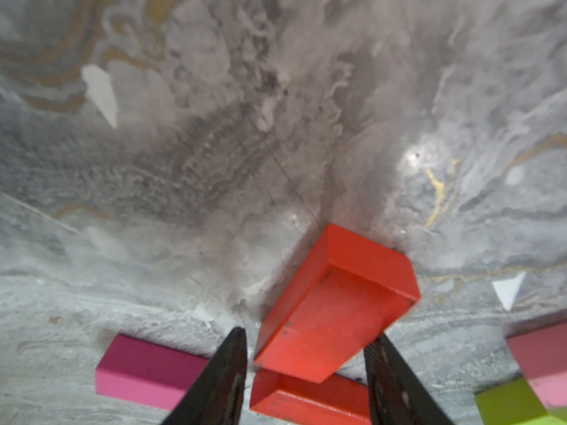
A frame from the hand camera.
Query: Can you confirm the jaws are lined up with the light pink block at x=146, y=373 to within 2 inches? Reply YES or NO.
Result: NO
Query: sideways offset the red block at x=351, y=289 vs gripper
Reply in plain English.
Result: It's 0.4 inches to the right.
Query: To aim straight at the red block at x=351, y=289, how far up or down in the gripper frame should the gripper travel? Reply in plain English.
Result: About 1.4 inches up.
